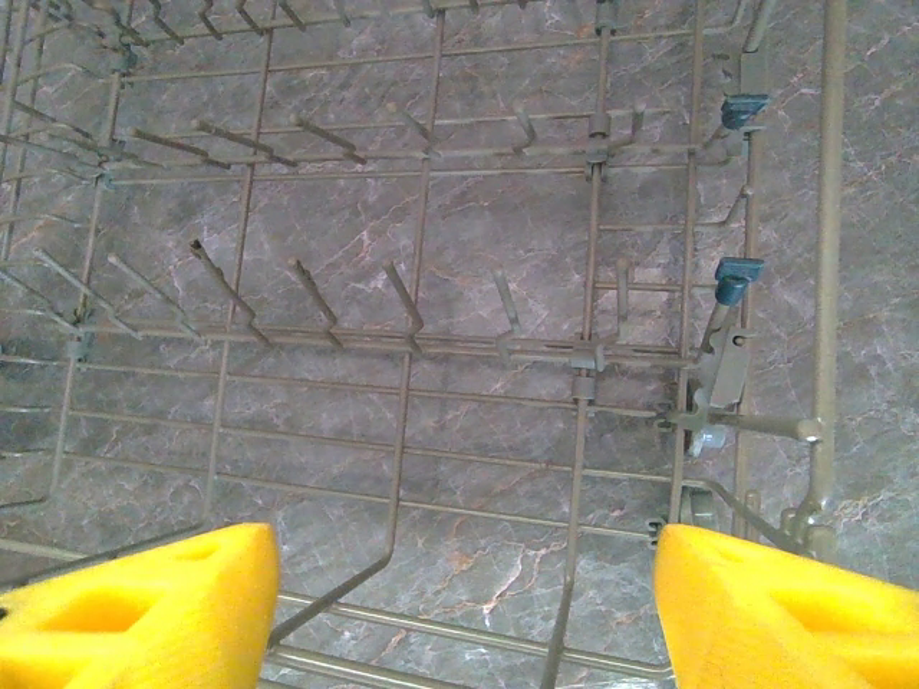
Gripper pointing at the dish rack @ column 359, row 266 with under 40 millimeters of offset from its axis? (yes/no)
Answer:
no
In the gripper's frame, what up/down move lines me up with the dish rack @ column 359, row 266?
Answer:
down 35 millimeters
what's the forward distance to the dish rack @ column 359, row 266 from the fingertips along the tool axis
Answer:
254 millimeters
